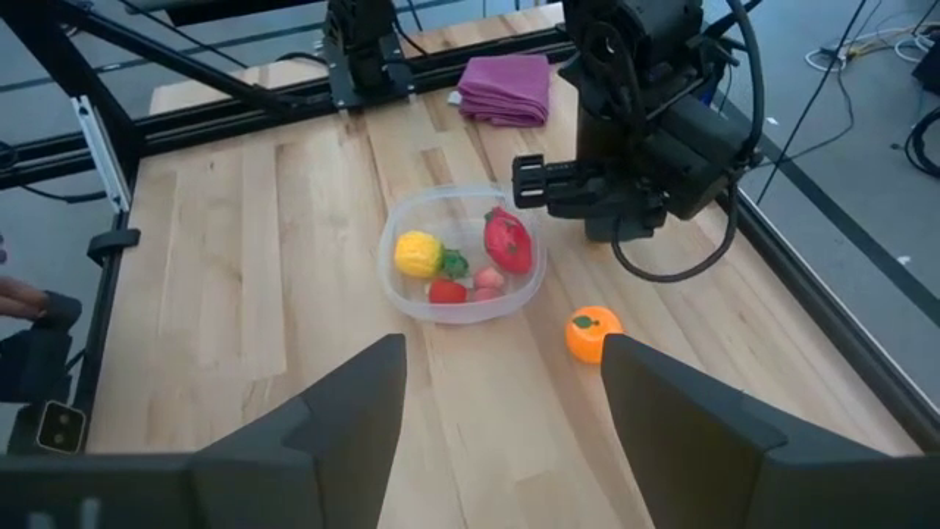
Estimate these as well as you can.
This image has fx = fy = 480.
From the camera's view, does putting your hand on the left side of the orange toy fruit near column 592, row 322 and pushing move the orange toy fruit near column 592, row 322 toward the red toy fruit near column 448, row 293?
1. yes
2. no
2.

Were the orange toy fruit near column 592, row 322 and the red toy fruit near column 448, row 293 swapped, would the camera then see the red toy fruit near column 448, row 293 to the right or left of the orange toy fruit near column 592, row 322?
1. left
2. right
2.

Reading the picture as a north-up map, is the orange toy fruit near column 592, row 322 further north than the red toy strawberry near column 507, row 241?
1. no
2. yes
1.

